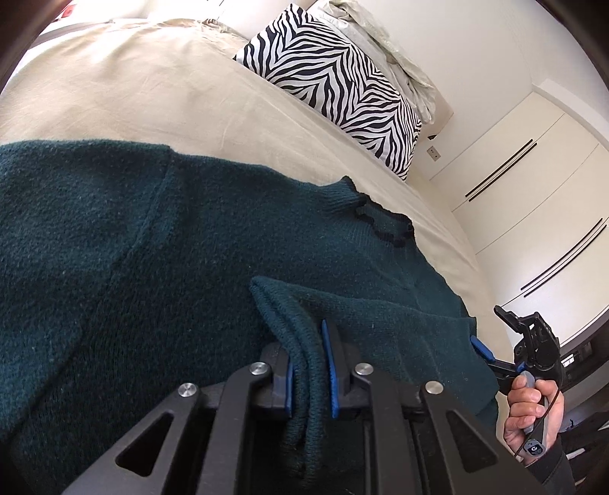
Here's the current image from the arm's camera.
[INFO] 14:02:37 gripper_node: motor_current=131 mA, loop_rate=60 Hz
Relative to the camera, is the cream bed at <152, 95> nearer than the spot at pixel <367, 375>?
no
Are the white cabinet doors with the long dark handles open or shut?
Shut
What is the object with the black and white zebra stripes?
A pillow
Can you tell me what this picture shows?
A gripper pinches a dark teal sweater lying on a cream bed, while a hand holds a second gripper on the right, with a zebra-striped pillow and white cabinets behind.
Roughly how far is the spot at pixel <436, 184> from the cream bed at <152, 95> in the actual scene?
249.0cm
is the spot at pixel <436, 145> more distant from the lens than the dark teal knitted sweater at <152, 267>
yes
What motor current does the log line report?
131 mA
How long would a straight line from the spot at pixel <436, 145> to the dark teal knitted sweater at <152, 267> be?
238.4cm
